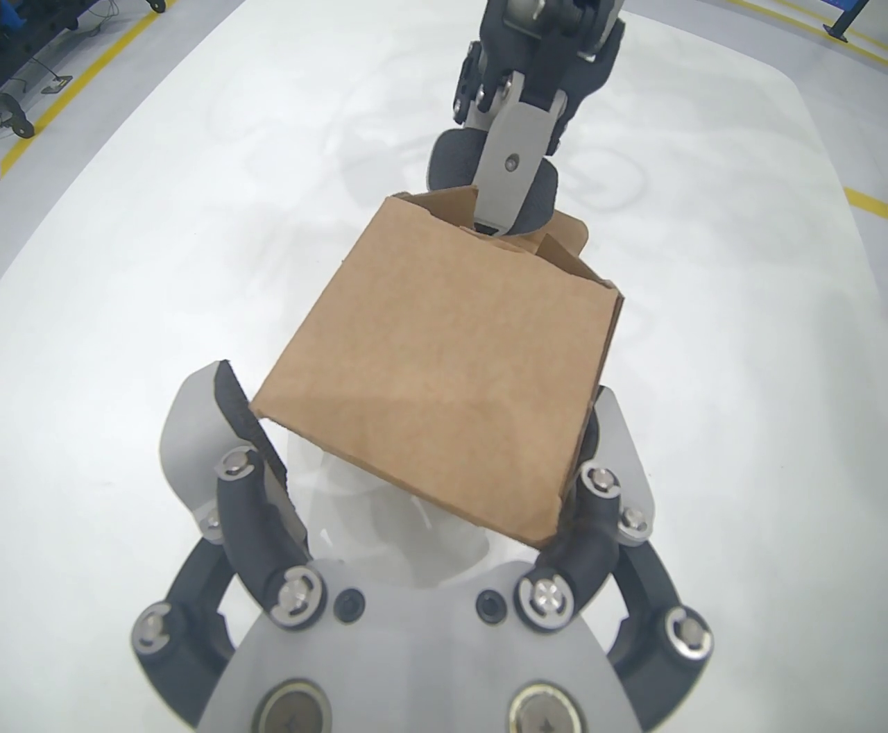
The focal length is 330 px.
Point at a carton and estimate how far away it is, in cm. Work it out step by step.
Location: (445, 361)
Opposite edges: (333, 276), (593, 405)
Size in pixels = sqrt((593 - 333)^2 + (405 - 276)^2) = 290 px
Actual size ≈ 8.7 cm
Distance from the camera = focal length * actual size / size in pixels = 330 * 8.7 / 290 = 9.9 cm
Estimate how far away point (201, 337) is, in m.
0.18
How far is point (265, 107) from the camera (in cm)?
24.2
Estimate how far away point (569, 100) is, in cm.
11.3
